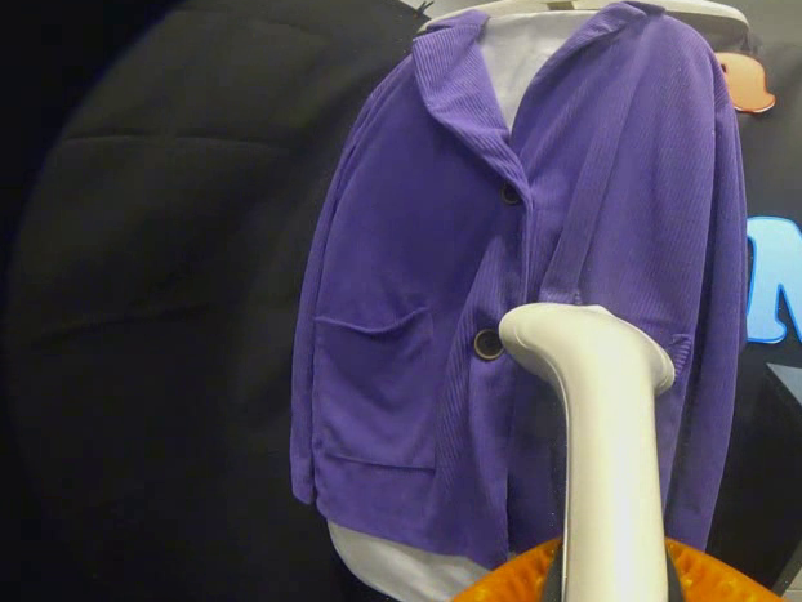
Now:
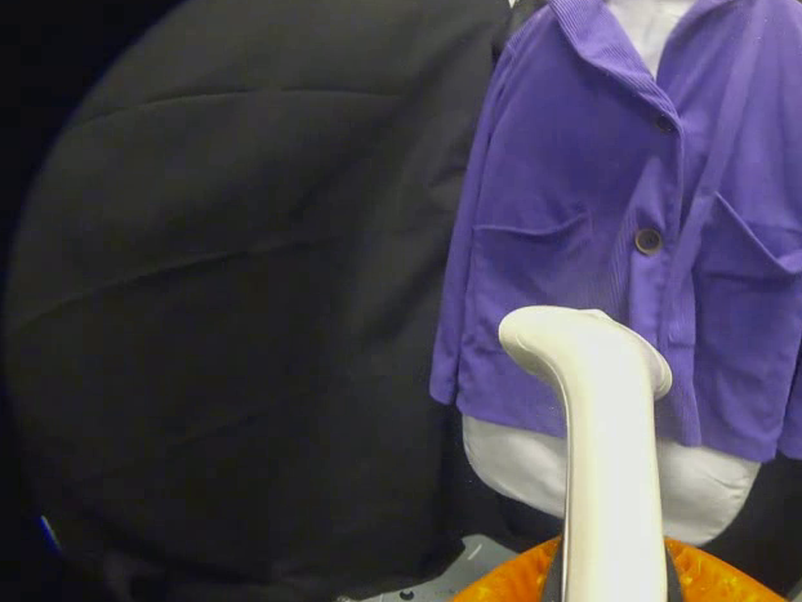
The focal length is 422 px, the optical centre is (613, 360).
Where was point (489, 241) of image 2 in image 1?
[329, 336]
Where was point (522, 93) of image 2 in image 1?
[371, 157]
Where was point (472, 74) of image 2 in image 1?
hidden
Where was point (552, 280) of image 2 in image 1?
[393, 385]
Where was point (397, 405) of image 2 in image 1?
[285, 483]
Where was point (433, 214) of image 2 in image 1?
hidden
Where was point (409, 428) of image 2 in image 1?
[299, 507]
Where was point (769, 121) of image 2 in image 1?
[638, 185]
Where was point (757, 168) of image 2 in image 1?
[620, 245]
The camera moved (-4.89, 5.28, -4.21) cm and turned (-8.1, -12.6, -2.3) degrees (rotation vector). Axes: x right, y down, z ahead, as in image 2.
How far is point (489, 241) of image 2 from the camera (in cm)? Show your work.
Same point in image 1: (329, 336)
Lens distortion: too large to triangulate
Depth by eye ≈ 38.4 cm
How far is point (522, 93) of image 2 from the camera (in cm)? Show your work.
Same point in image 1: (371, 157)
Lens distortion: too large to triangulate
Depth by eye ≈ 33.2 cm
